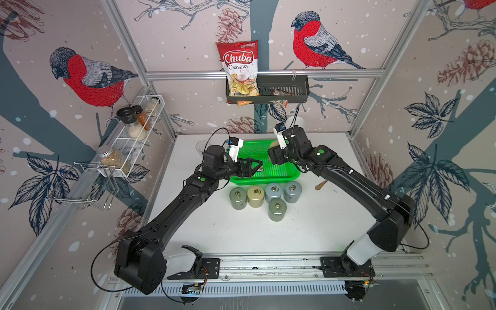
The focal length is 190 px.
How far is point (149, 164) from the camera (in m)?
1.005
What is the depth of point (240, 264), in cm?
76.2
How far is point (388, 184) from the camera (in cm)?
95.3
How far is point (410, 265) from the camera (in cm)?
76.4
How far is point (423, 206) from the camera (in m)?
0.764
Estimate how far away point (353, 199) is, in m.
0.500
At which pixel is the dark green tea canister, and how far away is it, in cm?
(238, 195), 84.8 cm
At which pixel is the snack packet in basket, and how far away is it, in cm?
(276, 92), 92.5 cm
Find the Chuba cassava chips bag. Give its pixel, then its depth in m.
(243, 81), 0.875 m
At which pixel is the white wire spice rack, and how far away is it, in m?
(150, 107), 0.854 m
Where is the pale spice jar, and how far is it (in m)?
(151, 108), 0.851 m
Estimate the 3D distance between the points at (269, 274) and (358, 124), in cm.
100.2
